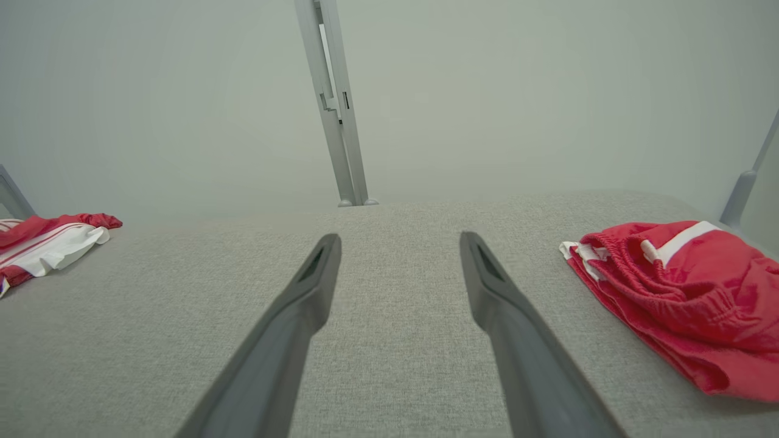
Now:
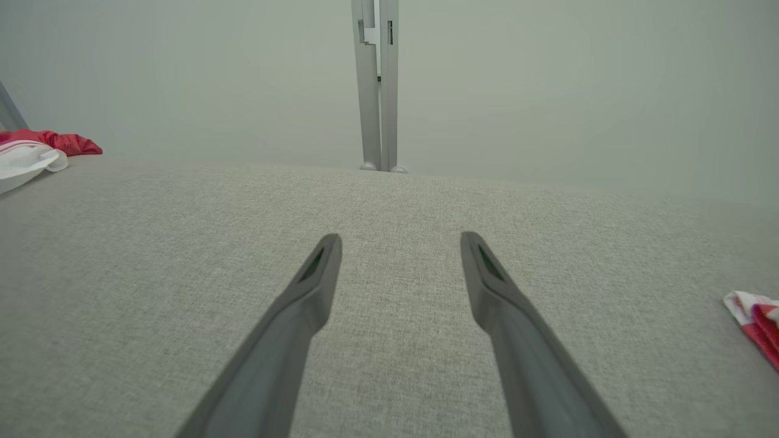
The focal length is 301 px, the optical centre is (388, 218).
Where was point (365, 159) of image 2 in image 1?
[341, 197]
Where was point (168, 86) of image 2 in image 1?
[167, 162]
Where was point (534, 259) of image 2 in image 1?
[451, 244]
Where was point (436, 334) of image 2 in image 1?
[392, 291]
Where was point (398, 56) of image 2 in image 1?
[355, 115]
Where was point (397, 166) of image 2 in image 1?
[369, 200]
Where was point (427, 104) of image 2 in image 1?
[384, 147]
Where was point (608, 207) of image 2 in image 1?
[505, 205]
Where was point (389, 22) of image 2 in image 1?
[344, 93]
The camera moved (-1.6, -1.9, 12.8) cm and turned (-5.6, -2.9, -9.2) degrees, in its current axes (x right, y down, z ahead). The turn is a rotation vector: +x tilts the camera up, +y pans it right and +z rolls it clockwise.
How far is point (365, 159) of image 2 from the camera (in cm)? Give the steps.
Same point in image 1: (341, 197)
Lens distortion: small
With the camera's turn undone = (341, 197) rotated by (5.6, 2.9, 9.2) degrees = (362, 161)
Disparity in x = 362 - 365 = -3 px, too small to triangulate
Estimated depth ≈ 65.5 cm
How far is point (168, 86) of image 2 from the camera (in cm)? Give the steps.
Same point in image 1: (167, 162)
Lens distortion: small
With the camera's turn undone = (167, 162) rotated by (5.6, 2.9, 9.2) degrees = (198, 100)
Disparity in x = 198 - 168 = 30 px
Pixels from centre = 198 - 388 = -190 px
Depth = (focal length * move right - pixels from centre * move ahead) / disparity = (301 * (-1.6) - (-190) * 12.8) / 30 = (-481.6 - (-2432)) / 30 = 1950.4 / 30 = 65.0 cm
